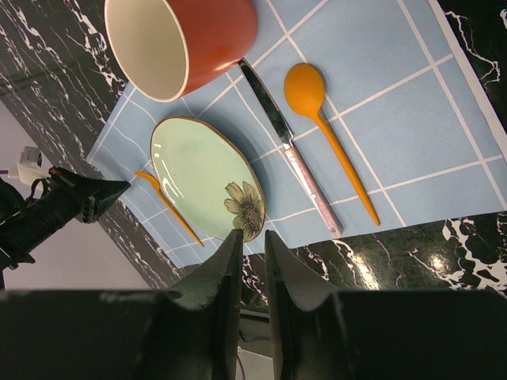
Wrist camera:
Which would survive longer if the image were gradually cropped from the right: the spoon near (303, 87) or the slim orange utensil near (146, 176)? The slim orange utensil.
If a background remover erased everything farther away than the nearer of the spoon near (303, 87) and the slim orange utensil near (146, 176), would the spoon near (303, 87) survive? Yes.
Tap the spoon near (303, 87) on its side nearest the slim orange utensil near (146, 176). Does it scoot left or right as the camera sees it? Right.
